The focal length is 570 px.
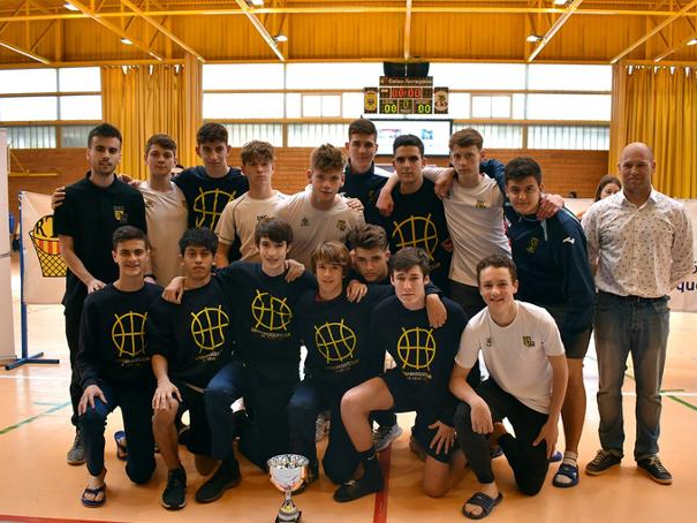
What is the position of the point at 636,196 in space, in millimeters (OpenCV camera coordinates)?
(1845, -417, 3661)

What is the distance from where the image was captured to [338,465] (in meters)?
3.45

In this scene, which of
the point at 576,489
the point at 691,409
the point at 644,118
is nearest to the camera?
the point at 576,489

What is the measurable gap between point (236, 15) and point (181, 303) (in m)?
16.4

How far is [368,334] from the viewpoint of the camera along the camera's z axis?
360 centimetres

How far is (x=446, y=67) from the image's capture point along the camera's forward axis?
57.4ft

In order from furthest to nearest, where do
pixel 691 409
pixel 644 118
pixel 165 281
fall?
pixel 644 118, pixel 691 409, pixel 165 281

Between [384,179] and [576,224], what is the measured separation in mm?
1439

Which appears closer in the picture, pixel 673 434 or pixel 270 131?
pixel 673 434

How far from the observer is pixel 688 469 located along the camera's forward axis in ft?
12.3

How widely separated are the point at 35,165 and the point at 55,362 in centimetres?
1564

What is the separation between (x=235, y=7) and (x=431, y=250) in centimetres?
1543

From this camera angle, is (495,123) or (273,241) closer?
(273,241)

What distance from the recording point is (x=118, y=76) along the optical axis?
18084 mm

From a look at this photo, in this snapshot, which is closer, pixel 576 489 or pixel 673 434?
pixel 576 489

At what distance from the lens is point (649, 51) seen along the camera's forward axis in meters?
17.0

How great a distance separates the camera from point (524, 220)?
3.70 meters

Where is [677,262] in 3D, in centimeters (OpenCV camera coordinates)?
(215, 0, 372)

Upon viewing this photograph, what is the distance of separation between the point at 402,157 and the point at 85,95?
17688 millimetres

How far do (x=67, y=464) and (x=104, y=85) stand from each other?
16967mm

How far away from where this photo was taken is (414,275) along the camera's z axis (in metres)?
3.36

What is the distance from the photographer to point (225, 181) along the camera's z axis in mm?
4286

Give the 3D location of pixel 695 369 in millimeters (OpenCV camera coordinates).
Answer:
(3866, 1201, 6367)
